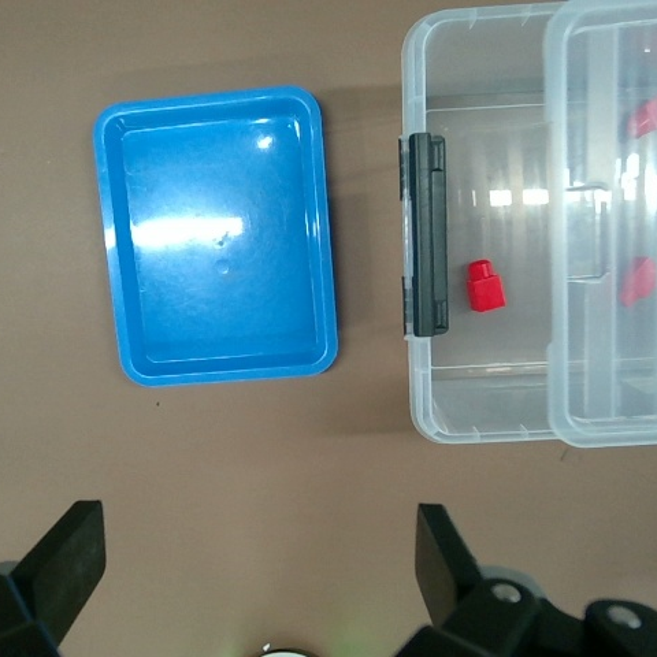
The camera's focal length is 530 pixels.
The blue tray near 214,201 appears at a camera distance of 63.8 cm.
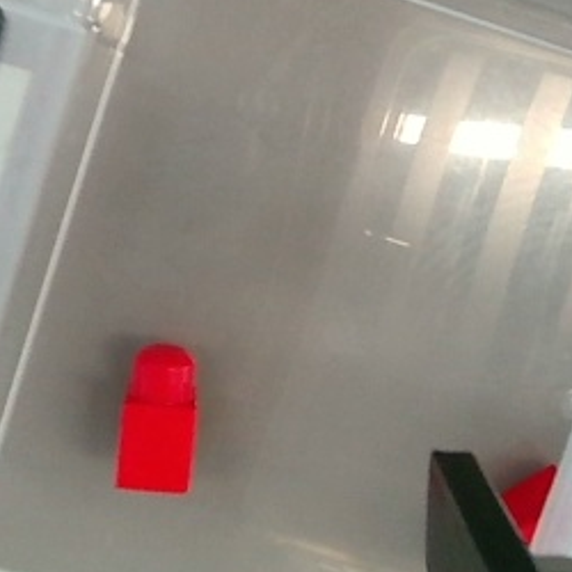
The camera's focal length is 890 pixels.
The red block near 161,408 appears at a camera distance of 36.2 cm.
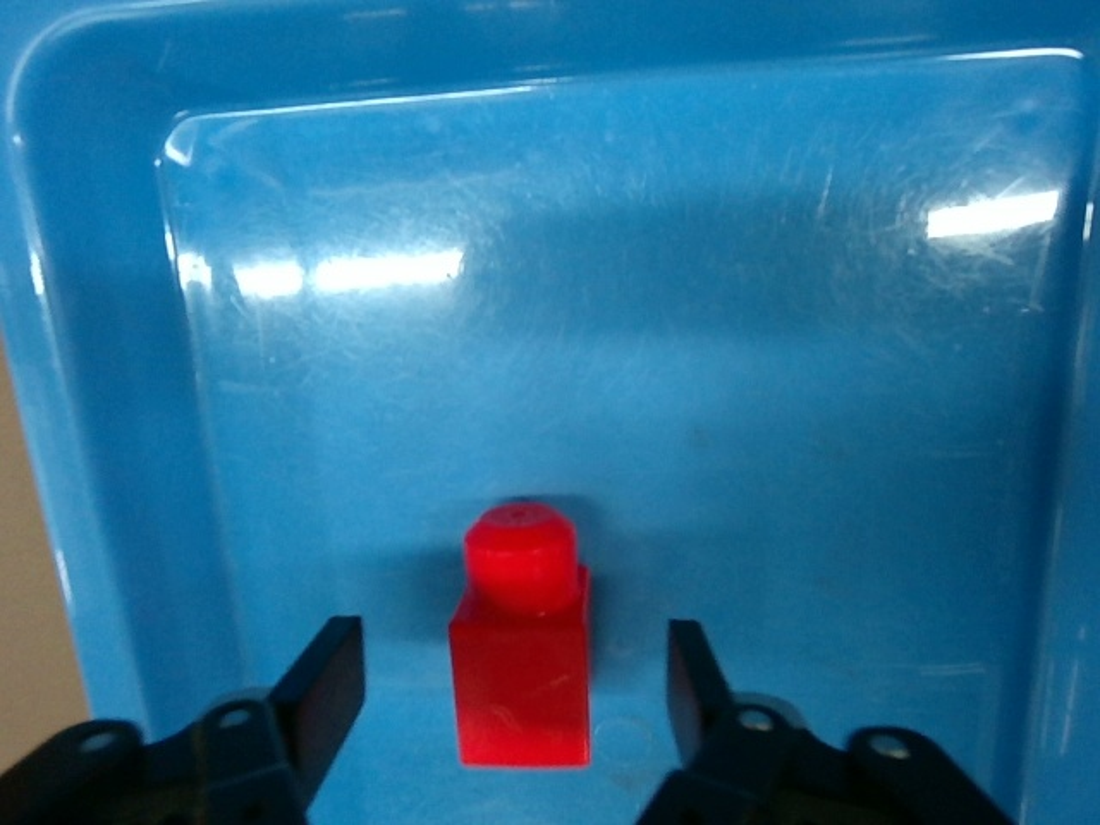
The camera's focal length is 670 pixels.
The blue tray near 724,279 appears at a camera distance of 15.5 cm.
